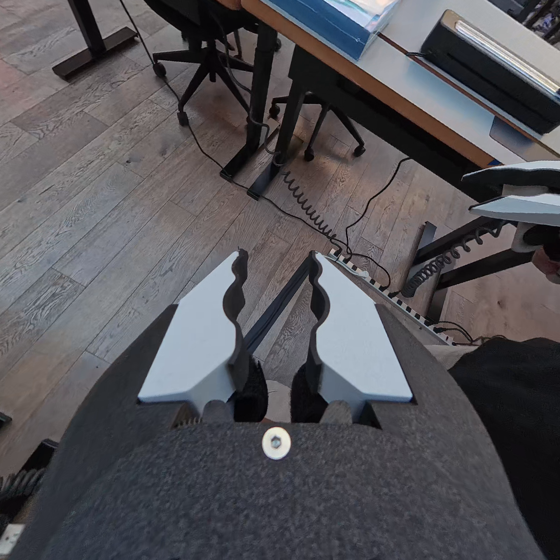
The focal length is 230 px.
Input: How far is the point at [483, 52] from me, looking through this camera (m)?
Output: 0.564
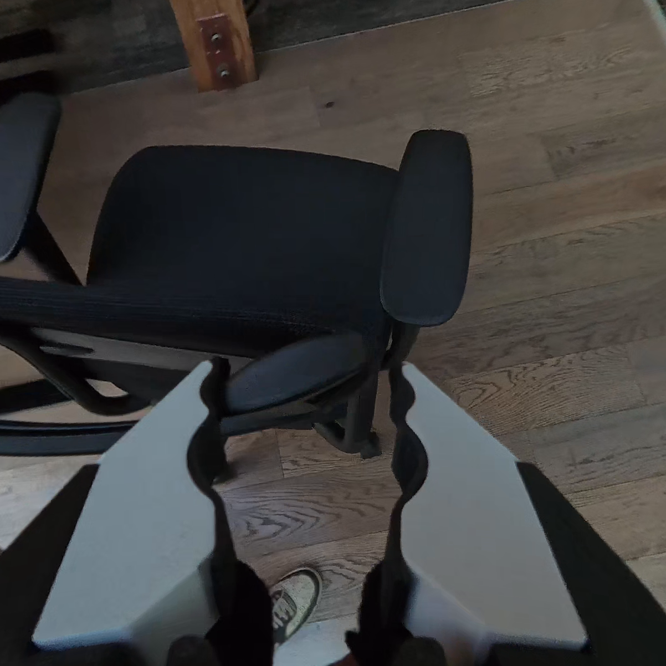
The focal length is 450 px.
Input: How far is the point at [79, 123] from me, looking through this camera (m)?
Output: 1.500
